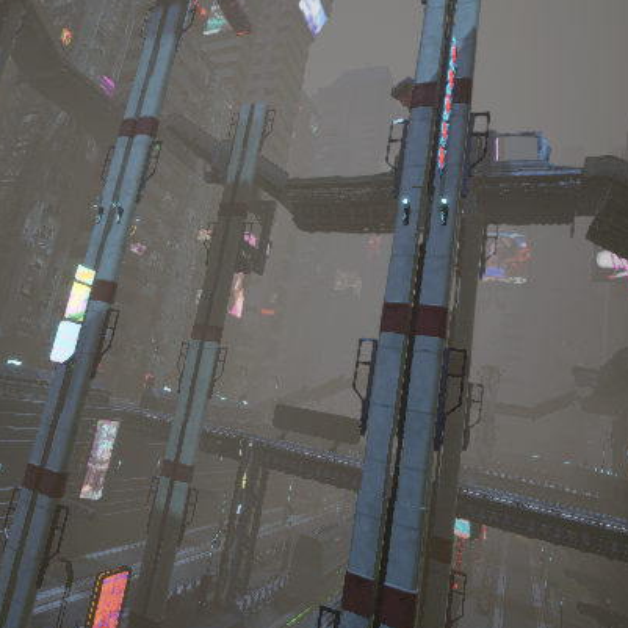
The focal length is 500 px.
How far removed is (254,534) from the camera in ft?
130

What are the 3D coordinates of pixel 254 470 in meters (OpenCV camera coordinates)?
(-4.99, 12.44, 40.55)

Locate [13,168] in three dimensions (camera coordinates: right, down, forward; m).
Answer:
(-31.01, -15.00, 47.76)

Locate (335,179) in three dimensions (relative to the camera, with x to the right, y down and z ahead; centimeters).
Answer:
(134, -932, 3431)

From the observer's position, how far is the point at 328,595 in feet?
155

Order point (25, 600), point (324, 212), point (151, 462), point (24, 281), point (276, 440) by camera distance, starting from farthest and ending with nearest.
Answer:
1. point (151, 462)
2. point (24, 281)
3. point (276, 440)
4. point (324, 212)
5. point (25, 600)

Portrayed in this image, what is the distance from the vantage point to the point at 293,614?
39.9 m

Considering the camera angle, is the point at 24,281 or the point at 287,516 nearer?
the point at 24,281

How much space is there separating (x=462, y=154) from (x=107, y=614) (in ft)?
111

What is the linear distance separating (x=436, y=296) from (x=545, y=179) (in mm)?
16276

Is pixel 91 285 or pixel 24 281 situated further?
pixel 24 281

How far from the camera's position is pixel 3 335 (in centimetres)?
4307

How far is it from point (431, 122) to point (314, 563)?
36.3m

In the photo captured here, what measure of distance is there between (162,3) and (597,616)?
5097 cm

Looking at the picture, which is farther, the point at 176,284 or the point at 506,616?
the point at 176,284

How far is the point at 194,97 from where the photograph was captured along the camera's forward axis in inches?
2684

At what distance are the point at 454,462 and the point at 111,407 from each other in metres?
29.3

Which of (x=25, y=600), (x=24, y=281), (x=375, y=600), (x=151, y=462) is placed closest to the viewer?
(x=375, y=600)

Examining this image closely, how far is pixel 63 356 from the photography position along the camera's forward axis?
870 inches

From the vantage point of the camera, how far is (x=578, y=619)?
54.5 meters

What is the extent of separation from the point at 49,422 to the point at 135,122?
15873mm

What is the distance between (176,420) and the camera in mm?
32699

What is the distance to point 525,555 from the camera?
8137cm
